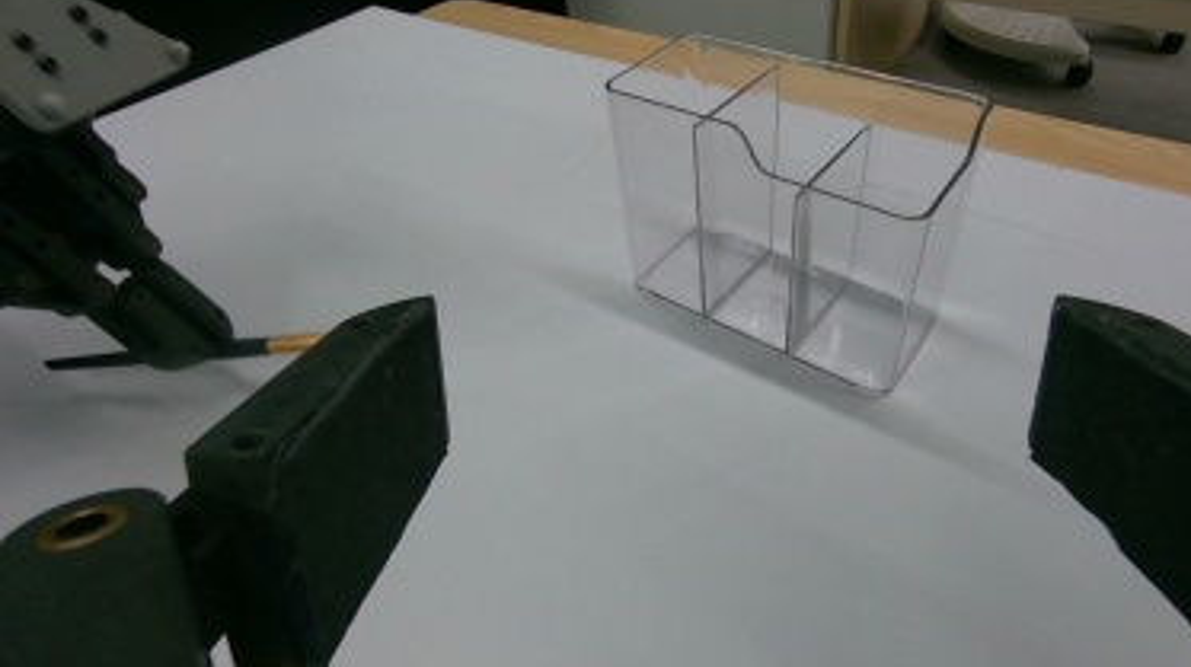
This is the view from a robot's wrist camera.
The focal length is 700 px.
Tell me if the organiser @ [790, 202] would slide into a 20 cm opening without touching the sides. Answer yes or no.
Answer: yes
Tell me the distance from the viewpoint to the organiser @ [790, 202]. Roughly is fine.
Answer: 9 in
